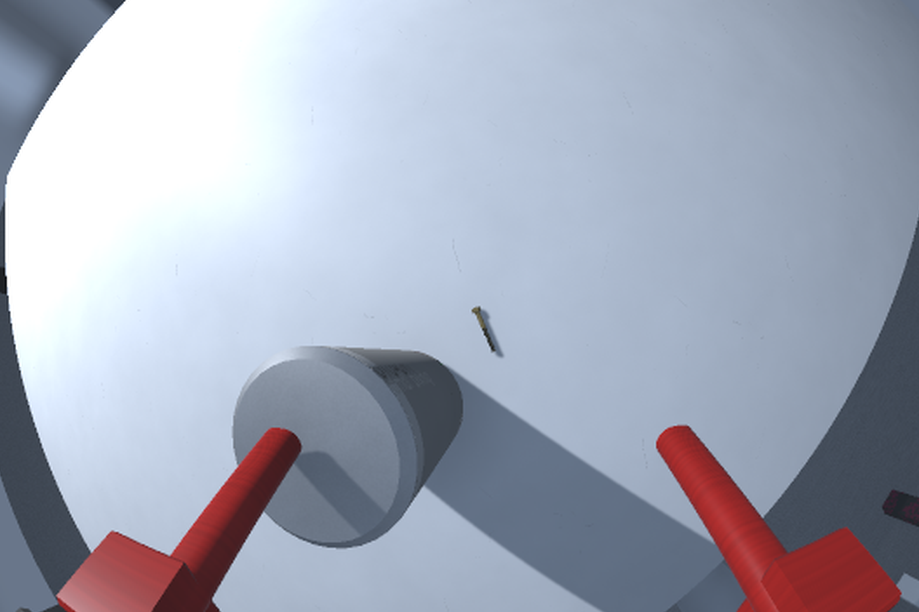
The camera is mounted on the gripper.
Report the horizontal and vertical correction that brings the gripper in line with the can. Answer in a sentence. Answer: Shift 3.6 cm to the left and 0.1 cm up.
Should the TCP slide left or right to align with pixel column 371, row 383? Tell me briefly. Answer: Left, judging by the image.
Distance, please: fingertips to the bolt. Tell me briefly. Answer: Something like 12.5 cm.
